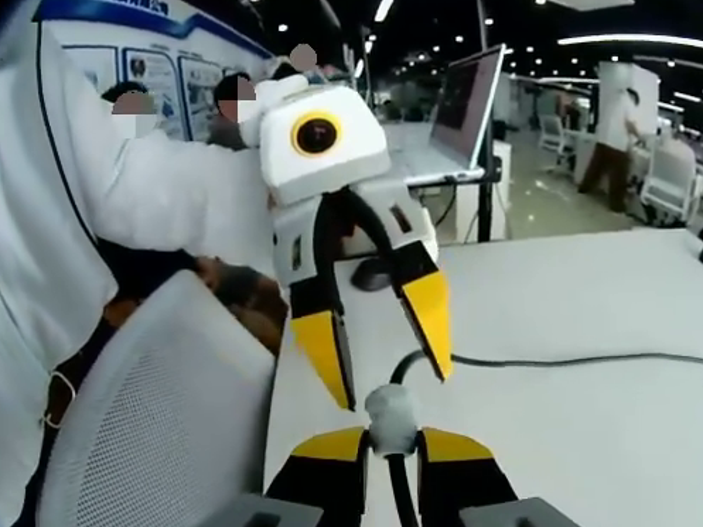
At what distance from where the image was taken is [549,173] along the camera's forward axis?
3476 millimetres

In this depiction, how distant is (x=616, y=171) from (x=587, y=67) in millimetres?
2640

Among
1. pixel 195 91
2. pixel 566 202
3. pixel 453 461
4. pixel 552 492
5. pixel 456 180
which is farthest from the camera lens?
pixel 566 202

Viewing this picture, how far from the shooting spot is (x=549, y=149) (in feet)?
10.669

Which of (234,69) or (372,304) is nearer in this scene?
(372,304)

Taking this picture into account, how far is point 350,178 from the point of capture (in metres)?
0.180

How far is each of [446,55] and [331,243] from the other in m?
5.513

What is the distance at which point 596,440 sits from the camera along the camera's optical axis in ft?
0.606

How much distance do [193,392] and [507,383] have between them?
1.101 feet

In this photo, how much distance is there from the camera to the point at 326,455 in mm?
81

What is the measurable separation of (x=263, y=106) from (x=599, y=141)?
3683mm

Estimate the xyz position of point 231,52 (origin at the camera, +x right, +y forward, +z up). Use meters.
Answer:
(-1.467, 2.678, 2.483)

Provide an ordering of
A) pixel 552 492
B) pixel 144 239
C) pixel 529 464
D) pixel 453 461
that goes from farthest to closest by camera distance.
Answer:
pixel 144 239 > pixel 529 464 > pixel 552 492 > pixel 453 461

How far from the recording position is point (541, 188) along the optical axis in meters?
3.045

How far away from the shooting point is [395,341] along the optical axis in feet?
1.210

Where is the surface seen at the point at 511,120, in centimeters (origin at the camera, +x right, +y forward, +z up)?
(277.6, 439.6, 264.0)

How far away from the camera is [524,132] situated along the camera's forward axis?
4.210m

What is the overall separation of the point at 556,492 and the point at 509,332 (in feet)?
0.723

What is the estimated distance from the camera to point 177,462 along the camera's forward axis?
0.639 ft

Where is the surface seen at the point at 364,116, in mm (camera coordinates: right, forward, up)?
(6, 154, 83)

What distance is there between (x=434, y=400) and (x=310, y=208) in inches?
9.13

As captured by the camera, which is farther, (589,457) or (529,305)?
(529,305)

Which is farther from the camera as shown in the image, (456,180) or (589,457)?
(456,180)
